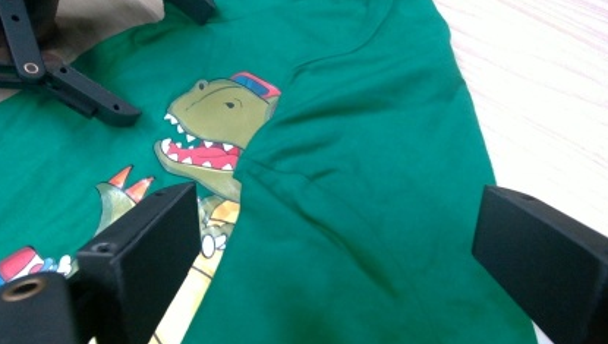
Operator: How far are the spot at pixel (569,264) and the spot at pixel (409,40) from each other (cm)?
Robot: About 18.0 cm.
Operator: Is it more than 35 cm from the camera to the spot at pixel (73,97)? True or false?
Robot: false
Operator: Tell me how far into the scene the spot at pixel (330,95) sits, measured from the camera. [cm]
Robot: About 19.0 cm from the camera.
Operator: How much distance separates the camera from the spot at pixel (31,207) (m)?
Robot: I'd say 0.162 m.
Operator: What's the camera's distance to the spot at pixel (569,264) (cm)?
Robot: 6.4 cm, roughly.
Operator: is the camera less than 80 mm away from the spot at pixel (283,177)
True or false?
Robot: false
